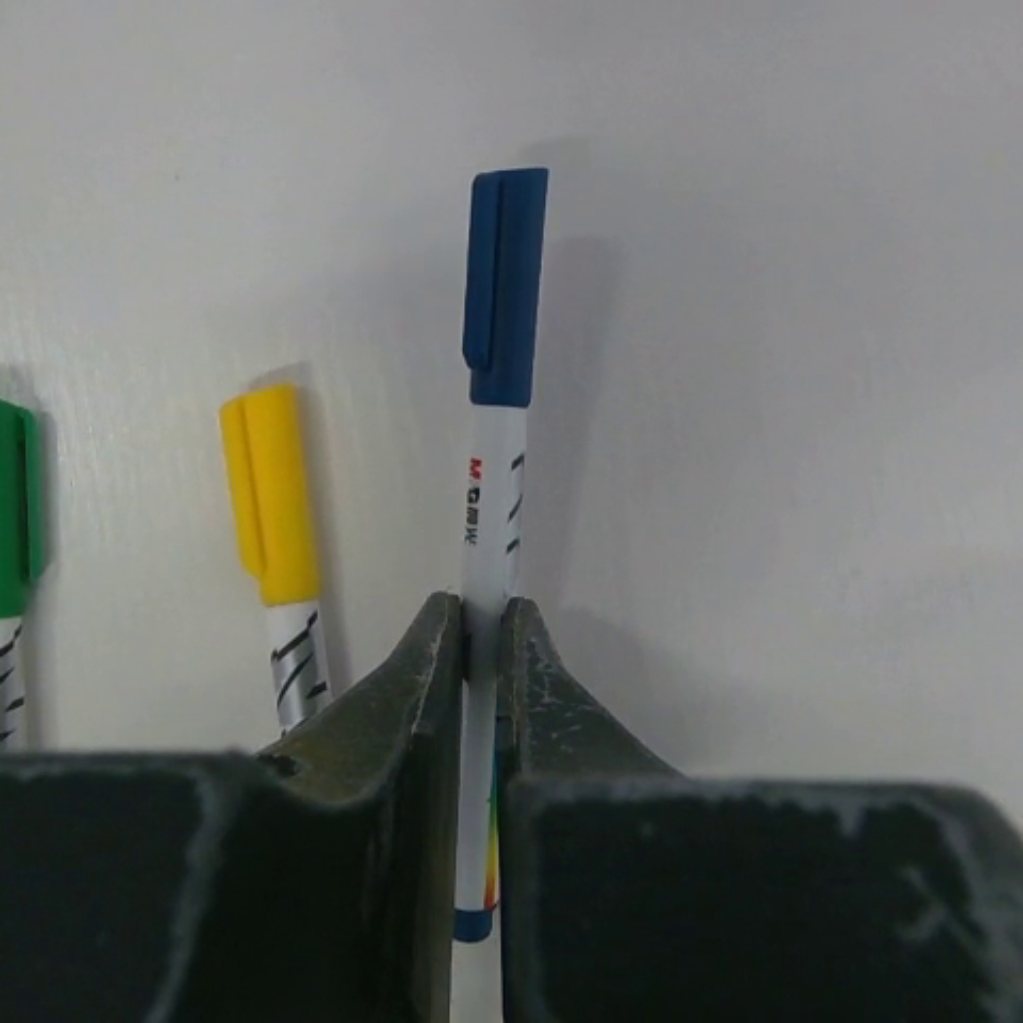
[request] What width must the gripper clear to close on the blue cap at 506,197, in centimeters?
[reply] 1.2 centimeters or so.
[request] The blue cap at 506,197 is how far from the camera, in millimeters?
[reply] Depth: 133 millimeters.
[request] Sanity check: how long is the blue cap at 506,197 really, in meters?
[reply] 0.037 meters.
